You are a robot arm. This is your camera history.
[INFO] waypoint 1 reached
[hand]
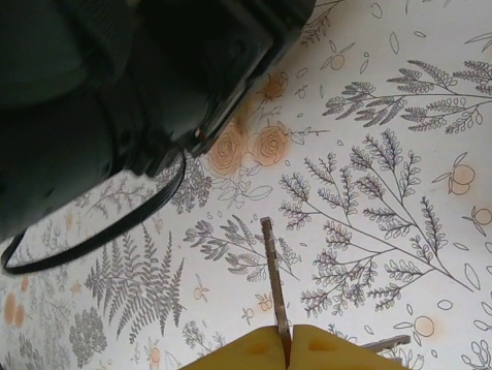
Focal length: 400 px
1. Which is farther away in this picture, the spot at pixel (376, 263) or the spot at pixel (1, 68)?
spot at pixel (376, 263)
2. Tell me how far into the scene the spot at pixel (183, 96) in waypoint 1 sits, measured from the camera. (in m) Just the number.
0.166
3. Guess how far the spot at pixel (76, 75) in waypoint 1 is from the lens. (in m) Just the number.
0.104
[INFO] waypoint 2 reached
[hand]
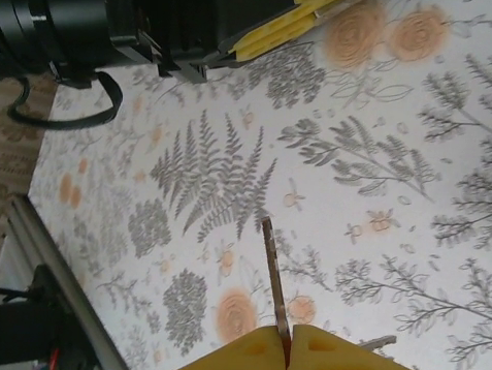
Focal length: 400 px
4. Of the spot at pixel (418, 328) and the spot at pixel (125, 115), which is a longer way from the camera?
spot at pixel (125, 115)
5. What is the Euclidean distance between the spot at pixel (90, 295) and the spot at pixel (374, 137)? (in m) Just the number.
0.352
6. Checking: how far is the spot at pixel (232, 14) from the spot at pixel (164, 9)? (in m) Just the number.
0.029
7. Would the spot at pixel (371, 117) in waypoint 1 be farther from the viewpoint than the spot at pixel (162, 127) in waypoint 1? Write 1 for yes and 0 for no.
1
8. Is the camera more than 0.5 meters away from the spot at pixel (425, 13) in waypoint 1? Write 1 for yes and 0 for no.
0
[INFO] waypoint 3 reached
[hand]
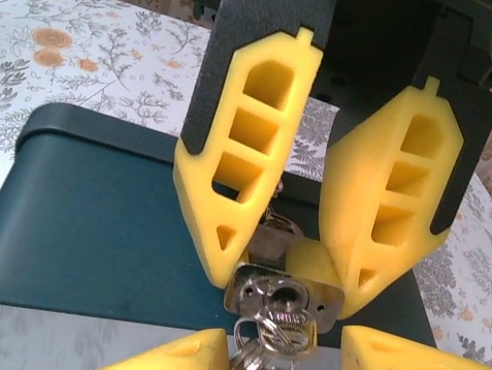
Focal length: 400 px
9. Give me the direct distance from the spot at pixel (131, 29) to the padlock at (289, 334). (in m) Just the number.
0.544
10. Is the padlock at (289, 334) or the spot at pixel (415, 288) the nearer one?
padlock at (289, 334)
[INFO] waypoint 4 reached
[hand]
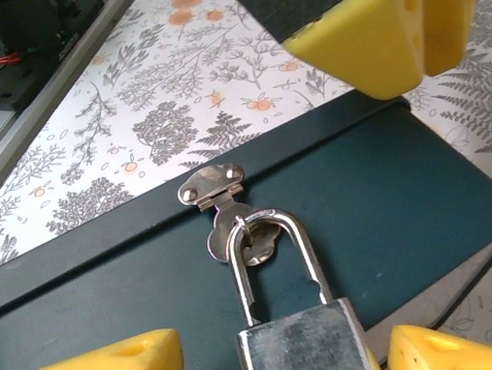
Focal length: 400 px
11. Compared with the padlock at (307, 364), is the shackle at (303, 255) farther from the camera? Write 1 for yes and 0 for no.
1
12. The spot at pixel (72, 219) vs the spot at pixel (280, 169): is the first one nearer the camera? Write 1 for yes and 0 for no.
0
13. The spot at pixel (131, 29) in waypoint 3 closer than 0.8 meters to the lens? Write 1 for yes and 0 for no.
1
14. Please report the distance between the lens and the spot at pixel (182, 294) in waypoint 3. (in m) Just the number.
0.123
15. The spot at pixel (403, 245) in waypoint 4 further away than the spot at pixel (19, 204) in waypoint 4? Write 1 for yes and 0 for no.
0
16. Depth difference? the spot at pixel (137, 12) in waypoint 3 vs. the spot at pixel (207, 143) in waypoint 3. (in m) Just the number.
0.497
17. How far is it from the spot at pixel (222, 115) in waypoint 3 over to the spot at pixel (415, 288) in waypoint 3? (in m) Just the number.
0.118
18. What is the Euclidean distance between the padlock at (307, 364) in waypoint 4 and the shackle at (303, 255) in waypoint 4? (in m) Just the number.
0.030
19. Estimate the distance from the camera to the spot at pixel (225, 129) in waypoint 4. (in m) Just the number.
0.341
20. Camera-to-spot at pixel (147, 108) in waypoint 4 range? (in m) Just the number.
0.372
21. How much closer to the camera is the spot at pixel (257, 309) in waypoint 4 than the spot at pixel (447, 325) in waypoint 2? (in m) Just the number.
0.061
